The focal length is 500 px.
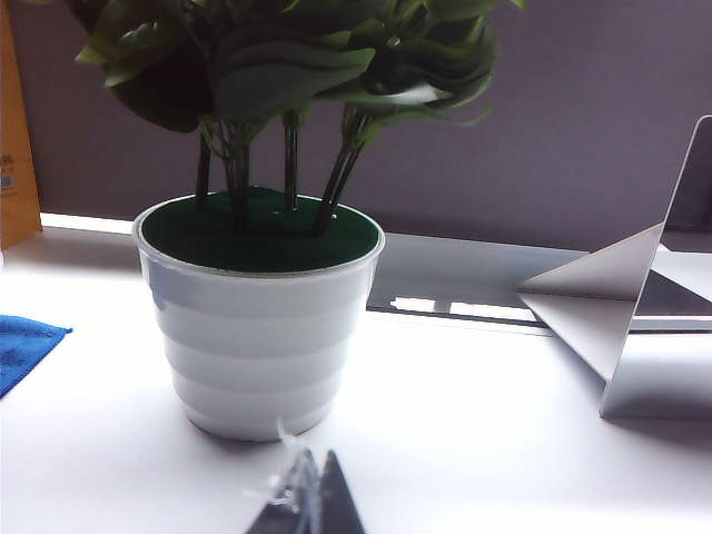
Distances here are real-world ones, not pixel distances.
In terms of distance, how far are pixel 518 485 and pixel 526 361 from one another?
0.508 feet

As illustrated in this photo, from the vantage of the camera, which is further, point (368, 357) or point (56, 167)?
point (56, 167)

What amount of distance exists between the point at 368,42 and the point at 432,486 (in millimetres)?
257

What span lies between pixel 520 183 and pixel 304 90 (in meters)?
0.428

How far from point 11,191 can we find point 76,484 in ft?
1.355

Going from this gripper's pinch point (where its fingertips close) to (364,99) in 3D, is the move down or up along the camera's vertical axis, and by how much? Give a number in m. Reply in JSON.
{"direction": "up", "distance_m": 0.116}

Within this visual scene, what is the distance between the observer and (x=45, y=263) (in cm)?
55.1

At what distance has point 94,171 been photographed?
0.604m

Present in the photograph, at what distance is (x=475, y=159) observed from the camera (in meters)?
0.585

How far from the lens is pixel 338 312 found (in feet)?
1.001

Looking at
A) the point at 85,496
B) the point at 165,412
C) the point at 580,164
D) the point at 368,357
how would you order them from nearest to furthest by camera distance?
the point at 85,496 → the point at 165,412 → the point at 368,357 → the point at 580,164

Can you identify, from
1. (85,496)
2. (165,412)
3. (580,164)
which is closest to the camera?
(85,496)

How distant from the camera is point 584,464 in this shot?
1.131 ft

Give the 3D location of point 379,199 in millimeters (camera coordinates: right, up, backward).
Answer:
(17, 83, -606)

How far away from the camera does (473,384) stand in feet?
1.373

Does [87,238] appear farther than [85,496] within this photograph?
Yes

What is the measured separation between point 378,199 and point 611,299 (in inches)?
11.42

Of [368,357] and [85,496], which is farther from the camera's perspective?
[368,357]

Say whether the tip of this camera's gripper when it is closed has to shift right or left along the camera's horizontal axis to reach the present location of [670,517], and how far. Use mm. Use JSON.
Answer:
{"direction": "right", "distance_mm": 195}

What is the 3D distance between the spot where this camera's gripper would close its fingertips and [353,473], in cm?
24.3

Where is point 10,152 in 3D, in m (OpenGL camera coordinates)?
(-0.391, 0.127, -0.558)

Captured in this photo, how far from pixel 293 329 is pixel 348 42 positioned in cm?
15.6

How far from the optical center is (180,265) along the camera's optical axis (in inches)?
10.72

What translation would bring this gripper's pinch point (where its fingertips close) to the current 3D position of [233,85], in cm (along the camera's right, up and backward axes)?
(-5.1, 12.1, -13.6)

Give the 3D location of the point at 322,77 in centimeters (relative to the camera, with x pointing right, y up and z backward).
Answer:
(-1.8, 8.0, -21.3)

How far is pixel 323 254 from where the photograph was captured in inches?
12.60

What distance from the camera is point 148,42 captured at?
226 mm
